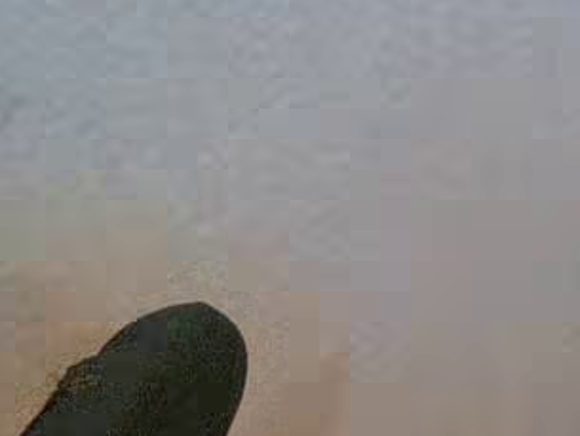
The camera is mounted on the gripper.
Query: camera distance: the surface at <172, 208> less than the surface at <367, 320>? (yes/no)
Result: Yes
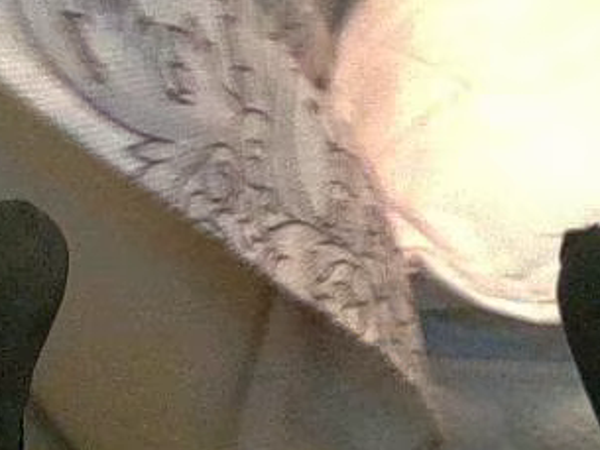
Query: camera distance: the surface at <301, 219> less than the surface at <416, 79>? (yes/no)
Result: Yes
